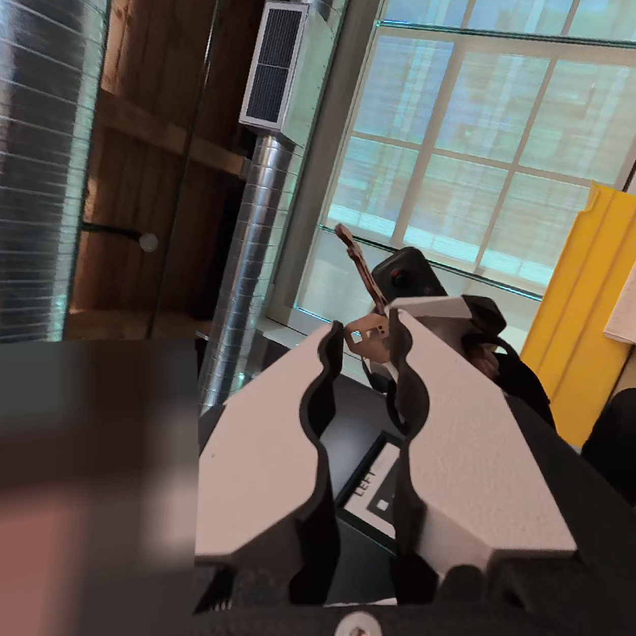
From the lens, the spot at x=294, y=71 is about 8.4 feet away.
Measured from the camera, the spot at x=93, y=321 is 9.0 feet away.
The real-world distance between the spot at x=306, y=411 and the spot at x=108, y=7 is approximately 7.5 feet.
